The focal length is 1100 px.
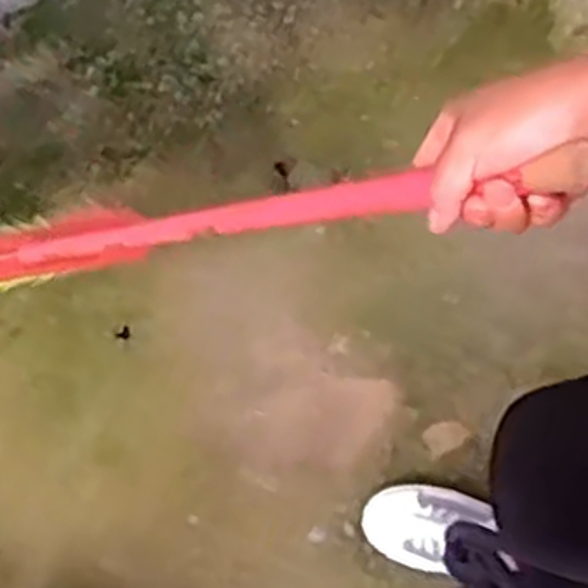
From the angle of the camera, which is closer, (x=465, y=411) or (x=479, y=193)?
(x=479, y=193)

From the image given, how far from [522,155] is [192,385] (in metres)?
1.004

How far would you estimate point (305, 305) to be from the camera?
4.832ft

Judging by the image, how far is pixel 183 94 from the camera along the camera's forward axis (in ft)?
4.985

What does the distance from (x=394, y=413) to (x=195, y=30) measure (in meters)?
0.604

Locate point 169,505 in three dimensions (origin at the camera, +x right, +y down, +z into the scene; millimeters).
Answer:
(-154, 260, 1398)

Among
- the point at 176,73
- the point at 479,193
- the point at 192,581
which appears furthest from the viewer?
the point at 176,73

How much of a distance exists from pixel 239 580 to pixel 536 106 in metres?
0.997

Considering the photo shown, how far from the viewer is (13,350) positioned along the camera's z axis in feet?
4.678

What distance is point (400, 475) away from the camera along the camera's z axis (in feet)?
4.582

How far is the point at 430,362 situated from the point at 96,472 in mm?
446

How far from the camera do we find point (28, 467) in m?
1.394

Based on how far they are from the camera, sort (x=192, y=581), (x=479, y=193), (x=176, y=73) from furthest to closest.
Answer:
1. (x=176, y=73)
2. (x=192, y=581)
3. (x=479, y=193)

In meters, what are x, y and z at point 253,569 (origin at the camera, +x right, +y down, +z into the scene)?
(-0.049, 0.331, 1.374)

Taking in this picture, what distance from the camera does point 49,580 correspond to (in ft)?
4.496

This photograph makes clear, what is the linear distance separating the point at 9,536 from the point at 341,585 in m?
0.407

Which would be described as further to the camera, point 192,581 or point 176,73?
point 176,73

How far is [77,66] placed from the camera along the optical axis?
59.55 inches

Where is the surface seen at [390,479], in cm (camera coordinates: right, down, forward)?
(12.0, 22.7, 139.5)

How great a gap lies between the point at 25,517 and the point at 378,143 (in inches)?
26.96

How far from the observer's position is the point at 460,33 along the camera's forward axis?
1.590 meters

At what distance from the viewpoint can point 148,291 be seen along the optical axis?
4.836 ft

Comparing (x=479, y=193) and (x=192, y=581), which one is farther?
(x=192, y=581)
